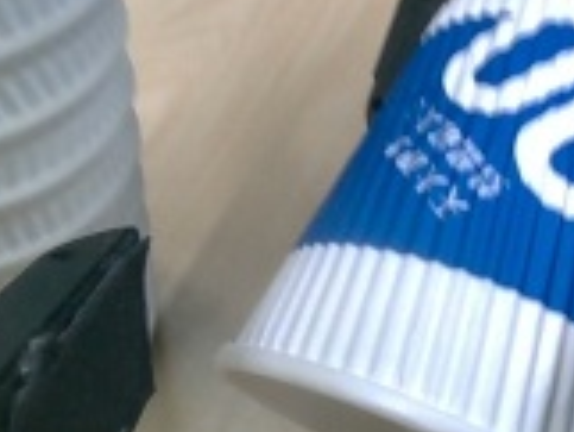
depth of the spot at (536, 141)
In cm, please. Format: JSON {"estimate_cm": 12.0}
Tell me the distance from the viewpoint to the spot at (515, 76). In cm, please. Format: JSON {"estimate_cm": 12.7}
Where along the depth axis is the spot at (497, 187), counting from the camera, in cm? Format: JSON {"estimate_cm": 11.7}
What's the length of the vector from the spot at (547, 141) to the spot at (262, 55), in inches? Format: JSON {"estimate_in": 8.4}
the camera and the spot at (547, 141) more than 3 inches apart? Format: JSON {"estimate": true}
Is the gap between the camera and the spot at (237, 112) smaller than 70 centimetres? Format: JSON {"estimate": true}
